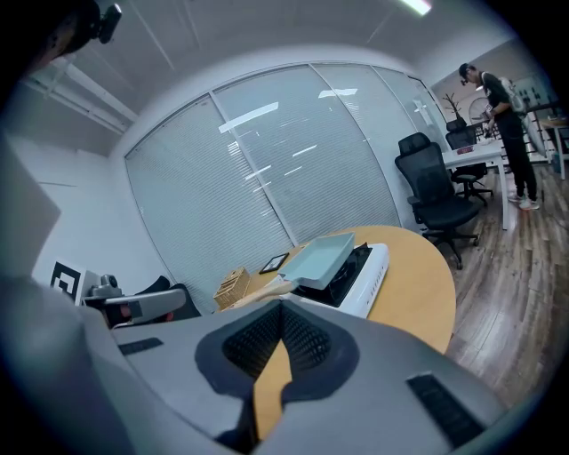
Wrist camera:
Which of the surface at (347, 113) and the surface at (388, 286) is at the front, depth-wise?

The surface at (388, 286).

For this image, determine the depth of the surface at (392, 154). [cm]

103.4 centimeters.

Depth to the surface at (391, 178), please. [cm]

105.5 centimeters.

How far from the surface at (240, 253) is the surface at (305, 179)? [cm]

74.5 centimeters.

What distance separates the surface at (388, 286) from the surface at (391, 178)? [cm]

127.9 centimeters.

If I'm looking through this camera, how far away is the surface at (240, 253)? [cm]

97.2 centimeters.

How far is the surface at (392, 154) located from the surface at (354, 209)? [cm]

78.0 centimeters.

